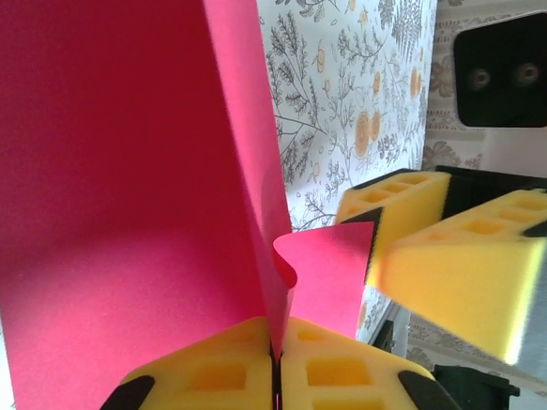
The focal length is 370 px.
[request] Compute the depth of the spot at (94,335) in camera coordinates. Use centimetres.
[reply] 10.6 centimetres
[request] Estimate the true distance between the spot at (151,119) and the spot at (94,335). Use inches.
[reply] 2.6 inches
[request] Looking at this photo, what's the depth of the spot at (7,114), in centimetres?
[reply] 8.1 centimetres
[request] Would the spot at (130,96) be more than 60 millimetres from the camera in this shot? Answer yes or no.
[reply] yes
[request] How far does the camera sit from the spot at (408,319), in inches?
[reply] 26.8 inches
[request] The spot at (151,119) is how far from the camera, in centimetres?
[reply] 10.9 centimetres
